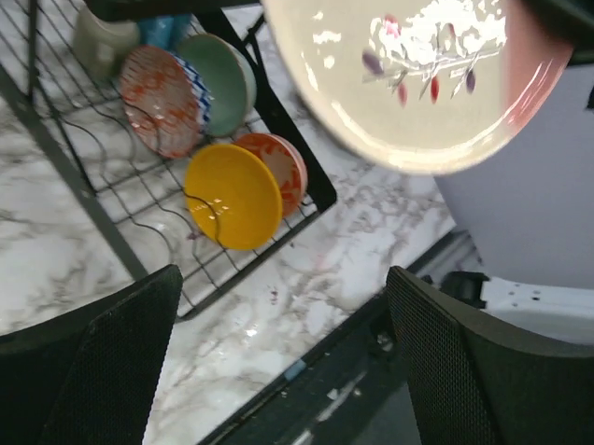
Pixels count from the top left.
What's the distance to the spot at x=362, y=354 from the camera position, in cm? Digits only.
55.6
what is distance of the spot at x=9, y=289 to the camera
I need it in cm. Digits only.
33.3
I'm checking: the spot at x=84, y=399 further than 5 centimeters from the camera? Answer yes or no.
yes
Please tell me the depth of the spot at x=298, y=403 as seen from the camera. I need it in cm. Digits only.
46.9
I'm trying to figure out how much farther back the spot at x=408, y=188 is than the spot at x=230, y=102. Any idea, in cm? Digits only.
31.7
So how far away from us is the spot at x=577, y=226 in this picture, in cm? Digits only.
67.9
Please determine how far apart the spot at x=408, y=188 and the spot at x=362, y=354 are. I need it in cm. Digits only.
36.4
